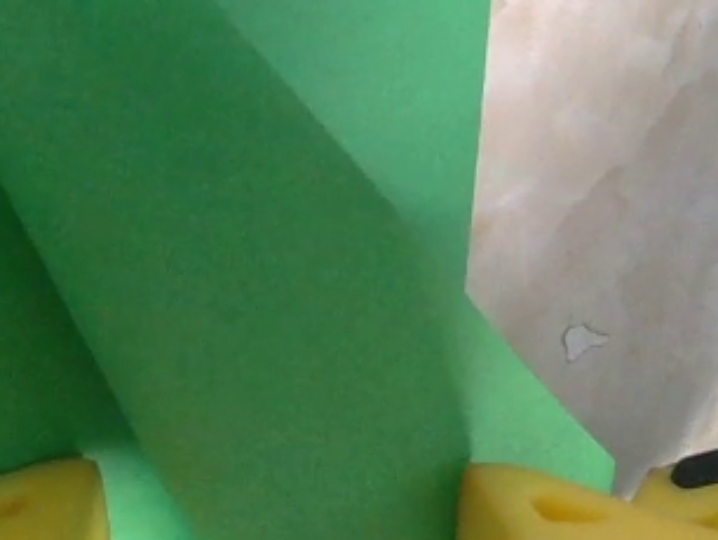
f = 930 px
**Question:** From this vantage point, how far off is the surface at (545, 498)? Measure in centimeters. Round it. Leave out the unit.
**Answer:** 9

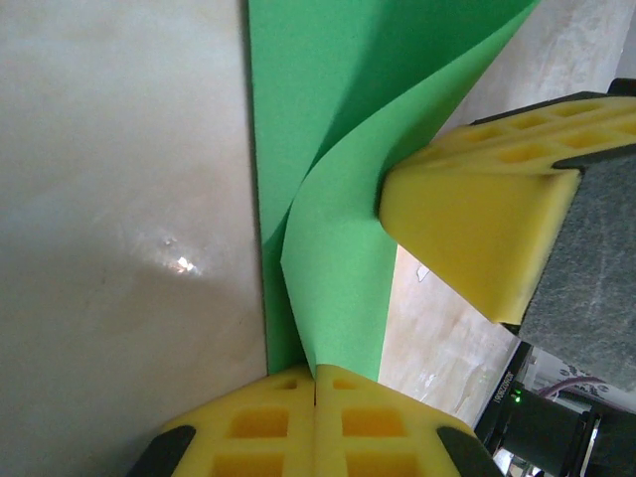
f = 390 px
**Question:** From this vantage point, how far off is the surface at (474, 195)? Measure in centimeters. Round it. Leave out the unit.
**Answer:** 8

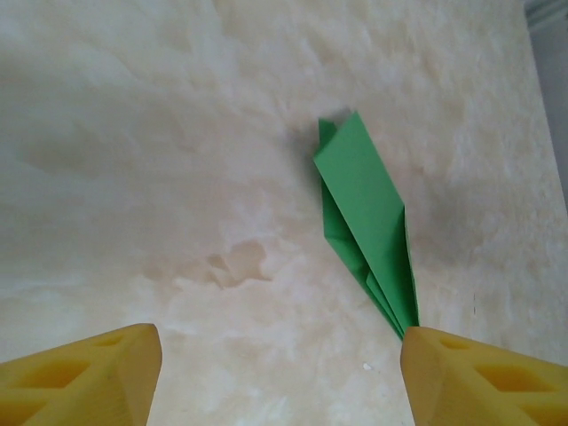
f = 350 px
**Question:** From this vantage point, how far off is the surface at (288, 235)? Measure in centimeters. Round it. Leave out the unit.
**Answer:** 24

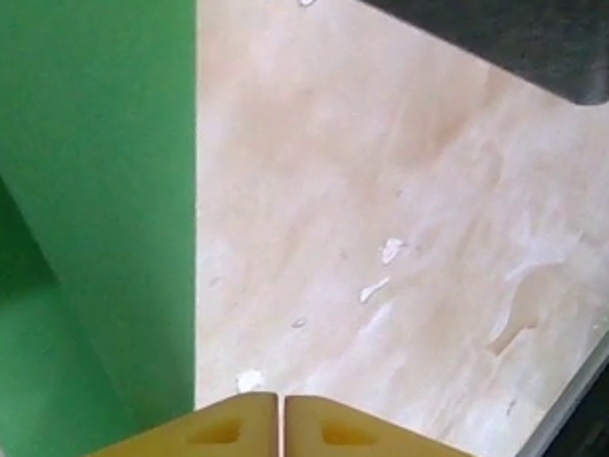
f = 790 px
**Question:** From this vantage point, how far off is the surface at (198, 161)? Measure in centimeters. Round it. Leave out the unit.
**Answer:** 13

